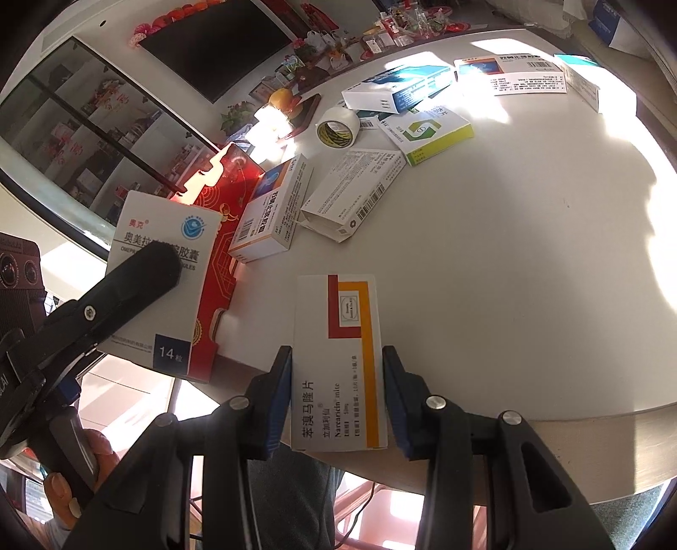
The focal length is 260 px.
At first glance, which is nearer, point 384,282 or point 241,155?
point 384,282

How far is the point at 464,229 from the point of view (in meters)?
0.158

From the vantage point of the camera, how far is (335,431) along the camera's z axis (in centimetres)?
9.4

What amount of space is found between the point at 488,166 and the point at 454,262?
92 mm

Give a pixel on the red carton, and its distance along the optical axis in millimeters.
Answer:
(220, 270), 271 millimeters

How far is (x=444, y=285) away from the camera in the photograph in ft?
0.494

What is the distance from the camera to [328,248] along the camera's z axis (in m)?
0.223

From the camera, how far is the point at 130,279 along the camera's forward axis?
69 millimetres

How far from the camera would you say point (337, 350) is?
0.364 feet

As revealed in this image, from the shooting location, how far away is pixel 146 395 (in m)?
1.170

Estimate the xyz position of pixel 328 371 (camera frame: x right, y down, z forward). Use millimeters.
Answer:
(-4, 37, 106)

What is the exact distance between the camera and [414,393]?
8.1cm

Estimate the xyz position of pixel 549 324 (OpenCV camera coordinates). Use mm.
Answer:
(113, 22, 104)

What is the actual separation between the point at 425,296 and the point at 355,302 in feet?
0.186

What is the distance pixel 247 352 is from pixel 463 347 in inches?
7.26

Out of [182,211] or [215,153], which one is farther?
[215,153]

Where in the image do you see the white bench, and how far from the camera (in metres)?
(528, 275), 0.121 metres

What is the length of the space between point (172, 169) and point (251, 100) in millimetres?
1242

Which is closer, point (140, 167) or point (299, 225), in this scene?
point (299, 225)
